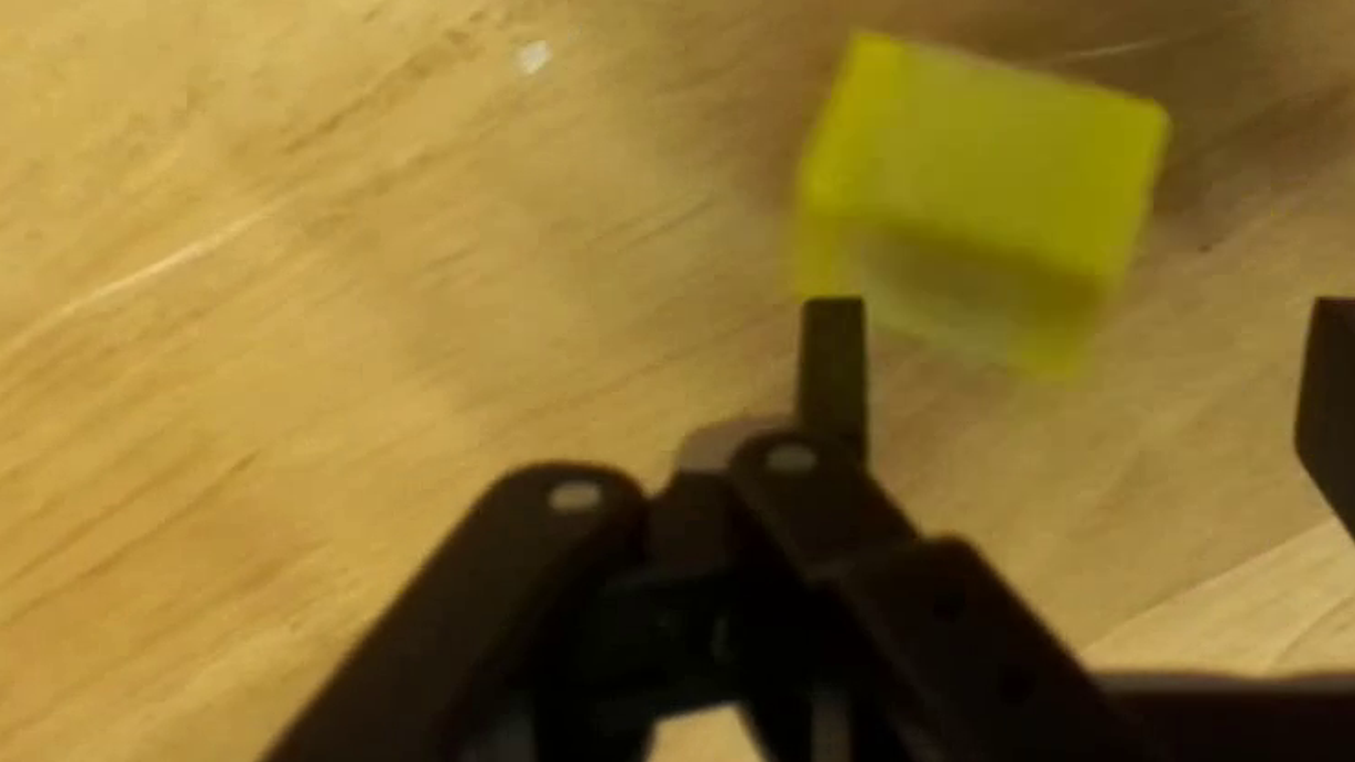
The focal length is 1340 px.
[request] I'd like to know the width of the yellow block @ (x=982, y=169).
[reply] Probably around 4.5 cm.
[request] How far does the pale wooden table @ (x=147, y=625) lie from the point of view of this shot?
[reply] Somewhere near 24.0 cm.
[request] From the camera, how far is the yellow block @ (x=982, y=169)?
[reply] Maybe 16.6 cm.
